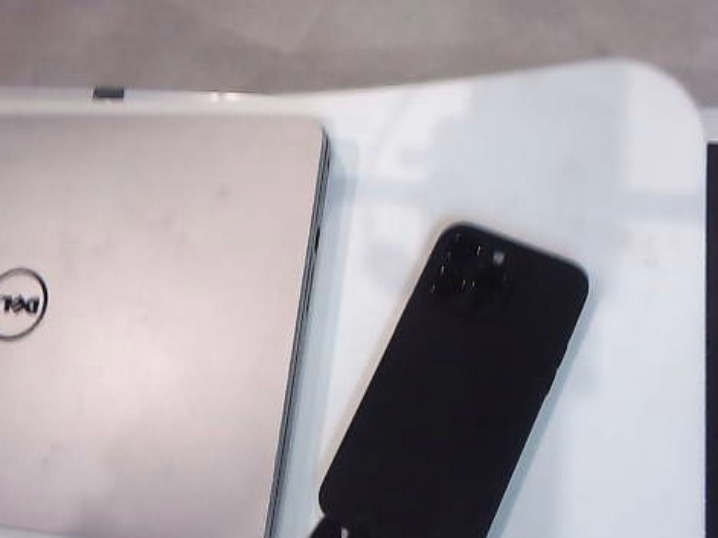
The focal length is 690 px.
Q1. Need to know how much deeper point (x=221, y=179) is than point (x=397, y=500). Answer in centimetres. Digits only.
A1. 6.0

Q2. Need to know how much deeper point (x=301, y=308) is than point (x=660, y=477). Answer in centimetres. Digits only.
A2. 4.9

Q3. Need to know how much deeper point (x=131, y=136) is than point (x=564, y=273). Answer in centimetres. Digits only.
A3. 7.1

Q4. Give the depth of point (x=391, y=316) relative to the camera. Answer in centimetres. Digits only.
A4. 36.0

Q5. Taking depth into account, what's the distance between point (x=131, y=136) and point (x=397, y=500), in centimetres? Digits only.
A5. 24.9

